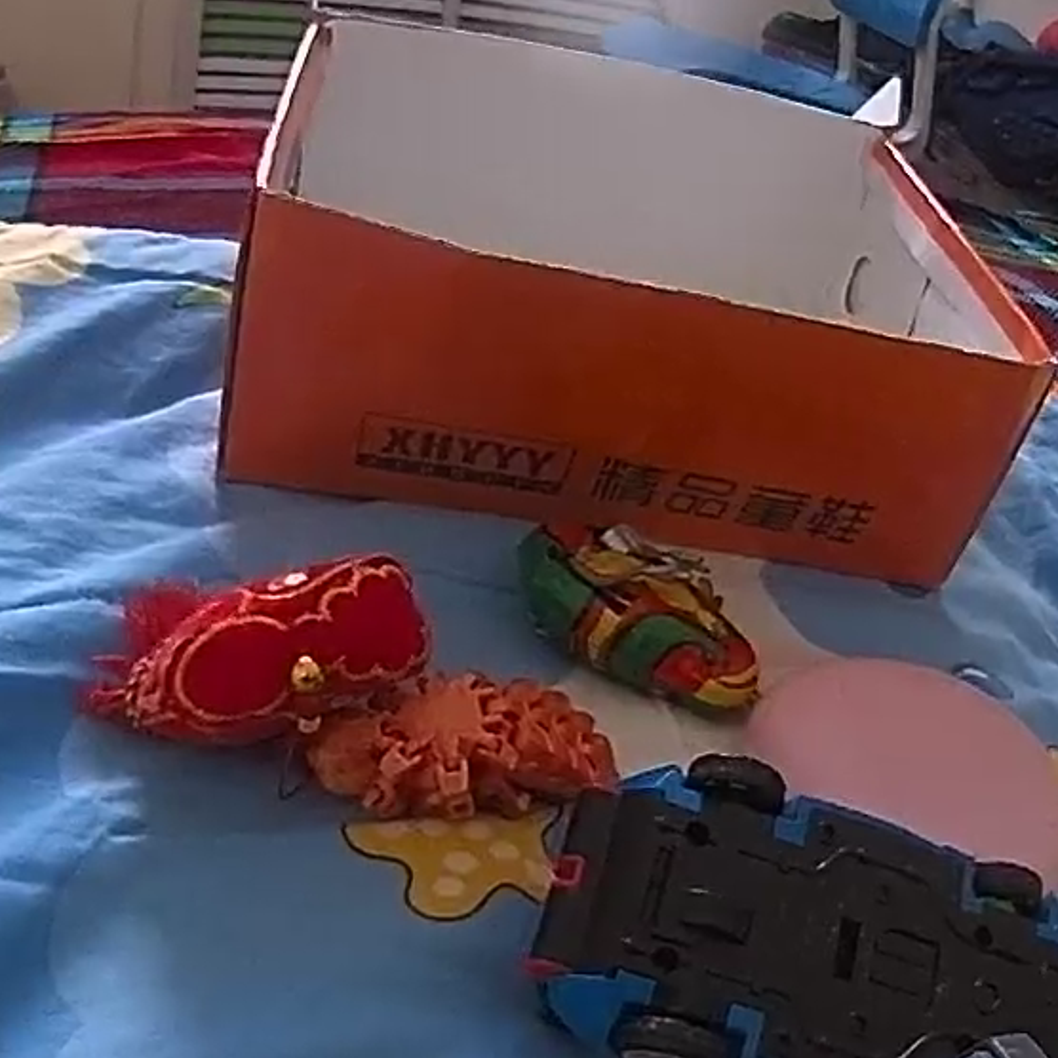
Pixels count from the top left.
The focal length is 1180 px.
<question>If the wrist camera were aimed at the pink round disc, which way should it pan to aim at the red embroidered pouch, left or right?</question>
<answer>left</answer>
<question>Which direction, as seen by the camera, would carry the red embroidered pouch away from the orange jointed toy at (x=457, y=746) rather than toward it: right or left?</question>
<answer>left</answer>
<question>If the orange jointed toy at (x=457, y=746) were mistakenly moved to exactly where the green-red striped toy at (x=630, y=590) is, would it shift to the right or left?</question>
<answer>right</answer>
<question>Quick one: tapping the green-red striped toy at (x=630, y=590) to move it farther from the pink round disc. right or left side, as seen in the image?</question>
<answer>right</answer>
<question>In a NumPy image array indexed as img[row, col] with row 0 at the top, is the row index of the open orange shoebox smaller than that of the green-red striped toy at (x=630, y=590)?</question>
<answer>yes</answer>
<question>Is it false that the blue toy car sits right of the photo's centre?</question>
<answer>no</answer>
